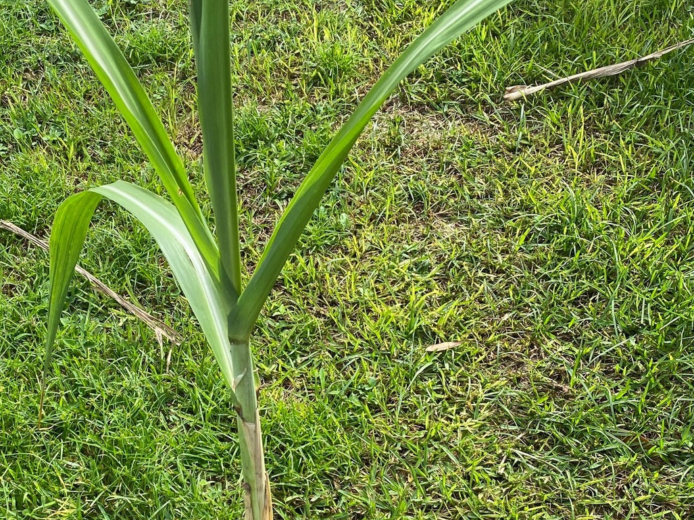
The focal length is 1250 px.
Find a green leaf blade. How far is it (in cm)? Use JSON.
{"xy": [169, 248], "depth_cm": 106.4}
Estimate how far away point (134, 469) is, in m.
1.901
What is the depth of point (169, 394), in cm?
199.2
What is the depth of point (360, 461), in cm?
188.8
